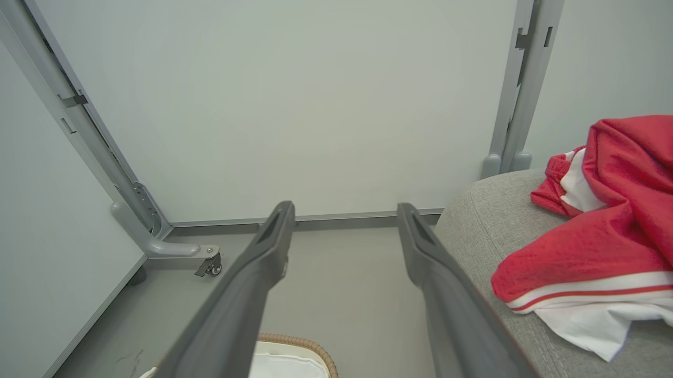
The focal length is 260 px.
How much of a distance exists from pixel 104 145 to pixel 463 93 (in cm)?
88.5

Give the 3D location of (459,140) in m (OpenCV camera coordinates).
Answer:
(0.287, -0.111, 0.594)

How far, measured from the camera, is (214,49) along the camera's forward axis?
524mm

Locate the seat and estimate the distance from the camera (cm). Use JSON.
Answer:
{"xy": [489, 220], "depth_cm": 30.6}

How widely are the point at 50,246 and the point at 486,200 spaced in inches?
30.93

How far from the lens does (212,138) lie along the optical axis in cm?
63.9

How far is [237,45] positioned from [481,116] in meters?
0.54

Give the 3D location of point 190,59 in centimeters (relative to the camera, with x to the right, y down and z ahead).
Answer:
(-31.0, -27.6, 53.8)

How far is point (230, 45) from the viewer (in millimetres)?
518

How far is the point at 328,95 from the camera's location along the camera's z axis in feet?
1.85

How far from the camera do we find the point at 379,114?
0.58m

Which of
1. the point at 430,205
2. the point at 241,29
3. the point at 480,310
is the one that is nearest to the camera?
the point at 480,310

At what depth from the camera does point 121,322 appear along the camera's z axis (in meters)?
0.63

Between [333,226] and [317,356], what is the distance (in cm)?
46.0

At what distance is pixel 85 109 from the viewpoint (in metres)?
0.61

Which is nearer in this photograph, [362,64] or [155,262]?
[362,64]

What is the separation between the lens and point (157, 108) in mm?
605
